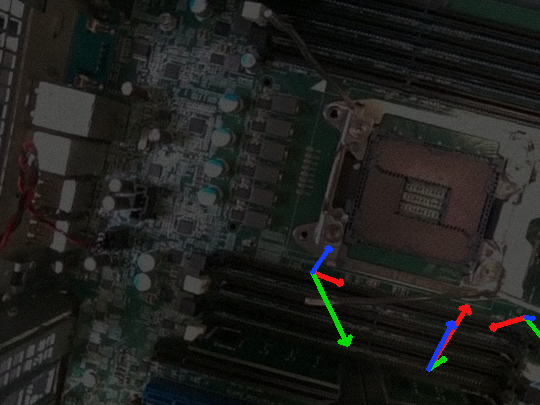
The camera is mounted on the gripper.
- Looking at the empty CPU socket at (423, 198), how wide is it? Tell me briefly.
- It's about 2.3 inches across.
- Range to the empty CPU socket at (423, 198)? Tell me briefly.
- I'd estimate 7.6 inches.
